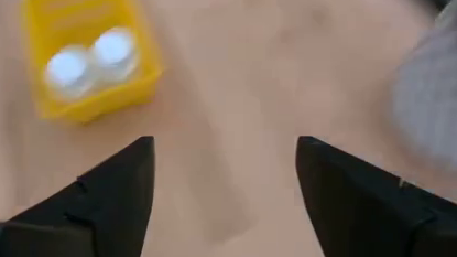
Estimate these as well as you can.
Q1. How far to the side of the end effector does the bottle at <113, 52> lie?
A1. 0.078 meters to the left

Q2. How far to the side of the end effector does the yellow basket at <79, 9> lie?
A2. 0.138 meters to the left

Q3. remaining end effector advance to the bottle at <113, 52>?
A3. approximately 0.214 meters

Q4. If the hand keeps moving straight where it points, how far until the fingertips are level with the yellow basket?
A4. approximately 0.322 meters

